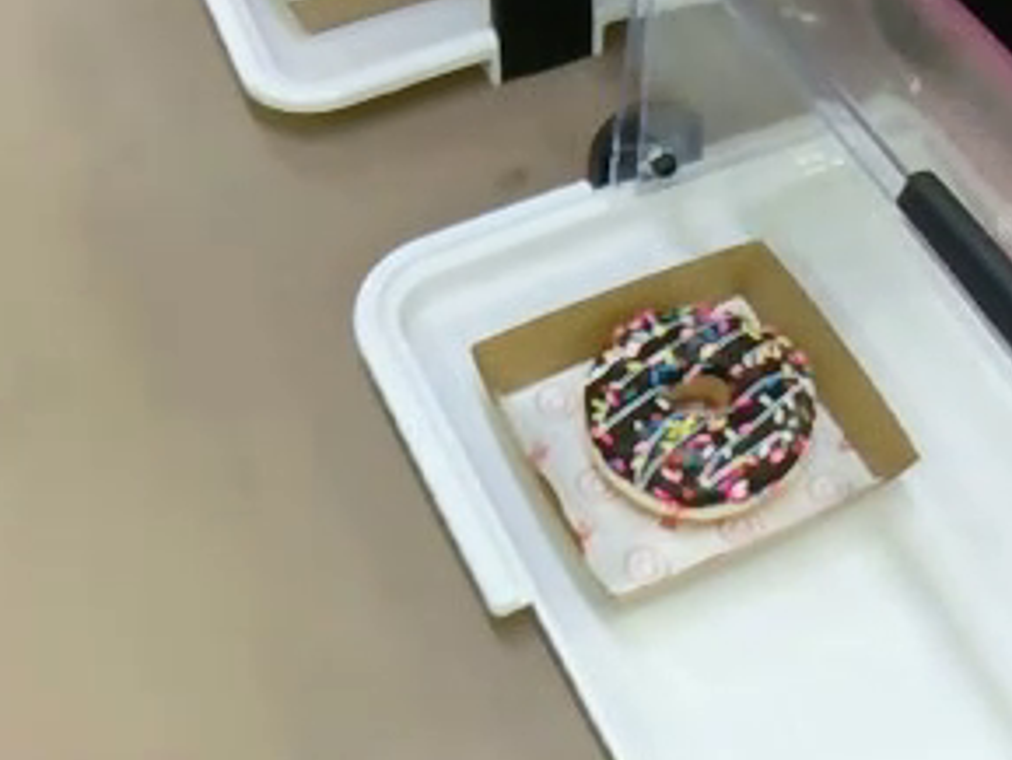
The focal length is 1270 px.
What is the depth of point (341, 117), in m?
0.622
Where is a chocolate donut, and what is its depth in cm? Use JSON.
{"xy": [698, 397], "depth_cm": 50.4}
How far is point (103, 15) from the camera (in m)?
0.660
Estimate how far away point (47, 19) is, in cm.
65.9
